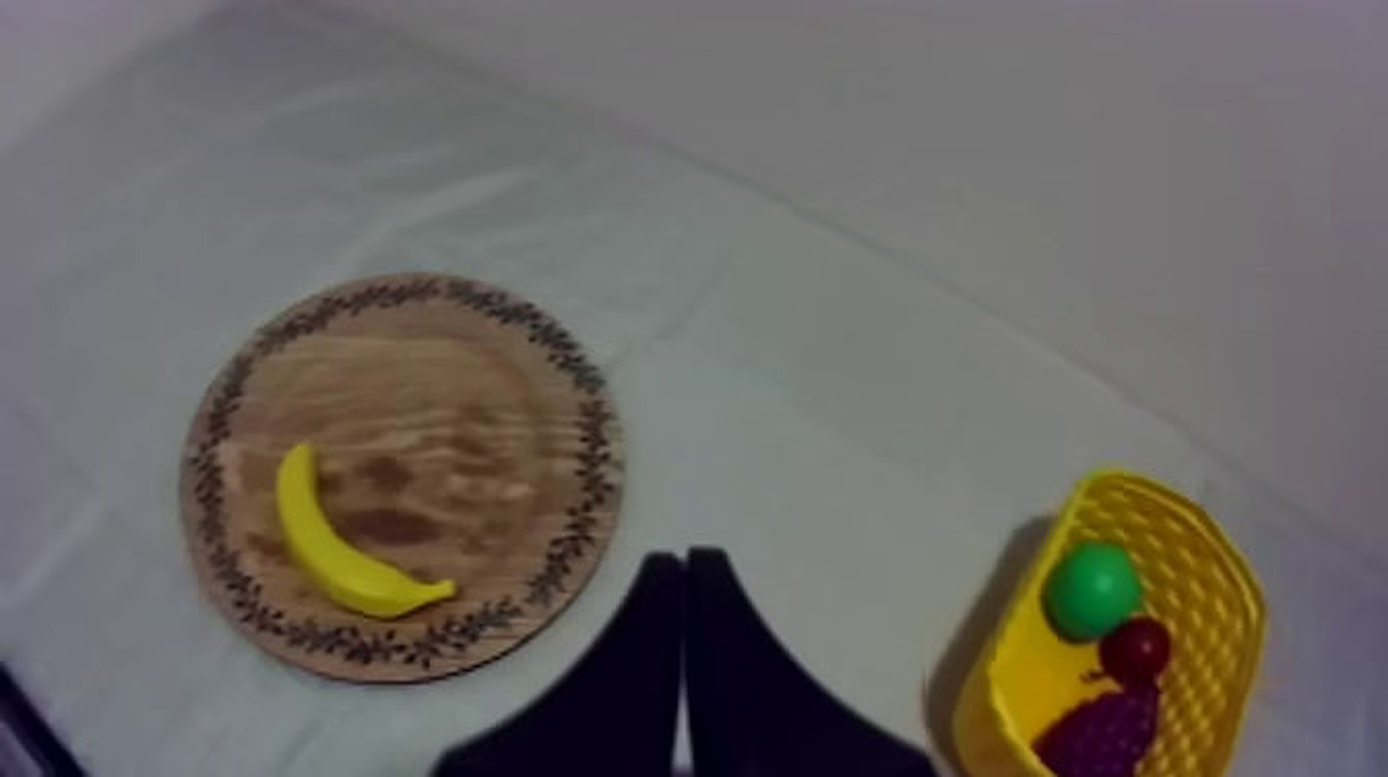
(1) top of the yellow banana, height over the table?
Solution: 35mm.
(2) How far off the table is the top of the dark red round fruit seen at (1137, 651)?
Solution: 44mm.
